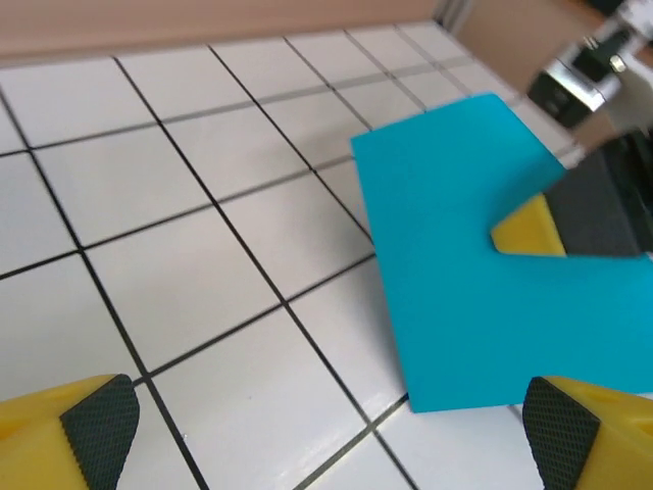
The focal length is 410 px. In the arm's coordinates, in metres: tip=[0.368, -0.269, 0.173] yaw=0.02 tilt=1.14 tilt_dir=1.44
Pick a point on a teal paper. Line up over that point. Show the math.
Teal paper: pixel (486, 321)
Spot straight below the gripper: (239, 486)
Error right in the image ≈ 0.128 m
Error up in the image ≈ 0.083 m
Image right, in the arm's axes = (cos(yaw), sin(yaw)) = (cos(0.02), sin(0.02)) = (1.000, 0.020)
Image up, in the arm's axes = (-sin(yaw), cos(yaw)) = (-0.020, 1.000)
Move = error right * image right + error up * image up = 0.128 * (1.000, 0.020) + 0.083 * (-0.020, 1.000) = (0.126, 0.086) m
Goal = tip + move = (0.368, -0.269) + (0.126, 0.086) = (0.494, -0.183) m
Distance to move = sqrt(0.126^2 + 0.086^2) = 0.153 m
Lined up before moving (within 0.02 m)? 0.153 >= 0.02, so no
